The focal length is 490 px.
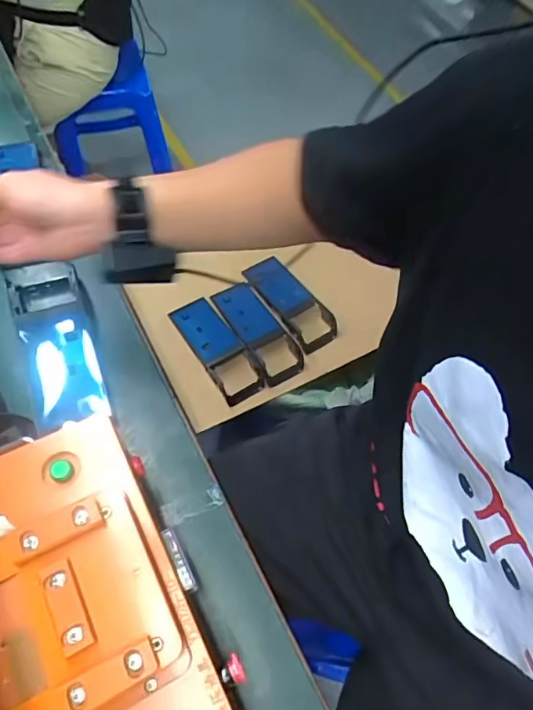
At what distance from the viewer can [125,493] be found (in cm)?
39.1

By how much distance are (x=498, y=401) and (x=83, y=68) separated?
1.377 m

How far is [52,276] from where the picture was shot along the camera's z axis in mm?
597

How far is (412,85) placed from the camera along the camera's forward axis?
456mm

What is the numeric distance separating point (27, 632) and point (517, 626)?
0.331 m

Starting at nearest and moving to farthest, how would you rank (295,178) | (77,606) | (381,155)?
(77,606) → (381,155) → (295,178)

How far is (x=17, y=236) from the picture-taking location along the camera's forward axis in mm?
441

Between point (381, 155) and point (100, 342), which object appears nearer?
point (381, 155)

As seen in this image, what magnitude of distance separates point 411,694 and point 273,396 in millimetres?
483

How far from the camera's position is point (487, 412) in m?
0.301

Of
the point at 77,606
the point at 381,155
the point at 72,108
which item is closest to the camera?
the point at 77,606

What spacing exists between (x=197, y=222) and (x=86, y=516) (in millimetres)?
281

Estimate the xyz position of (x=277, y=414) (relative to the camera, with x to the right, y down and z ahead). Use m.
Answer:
(0.018, 0.103, 0.850)

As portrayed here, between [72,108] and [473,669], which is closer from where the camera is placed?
[473,669]

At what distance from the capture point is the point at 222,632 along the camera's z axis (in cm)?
43.7

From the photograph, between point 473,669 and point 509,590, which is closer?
point 509,590

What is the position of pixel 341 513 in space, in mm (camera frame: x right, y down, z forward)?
(81, 171, 526)

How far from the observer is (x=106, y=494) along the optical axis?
386mm

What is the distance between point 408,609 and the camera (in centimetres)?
48.0

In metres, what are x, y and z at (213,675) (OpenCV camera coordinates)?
(-0.036, 0.216, 0.328)

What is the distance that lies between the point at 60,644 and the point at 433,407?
0.295 meters

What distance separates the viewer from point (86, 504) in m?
0.337

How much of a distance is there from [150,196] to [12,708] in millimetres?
386
